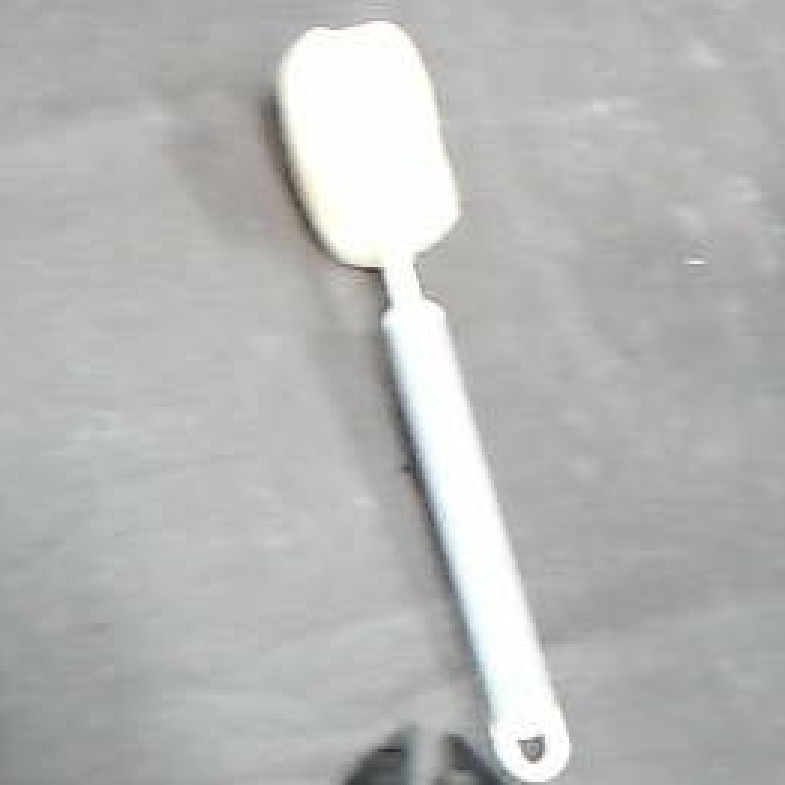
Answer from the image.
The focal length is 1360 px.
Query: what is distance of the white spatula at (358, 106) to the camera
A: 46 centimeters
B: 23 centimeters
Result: A: 46 centimeters
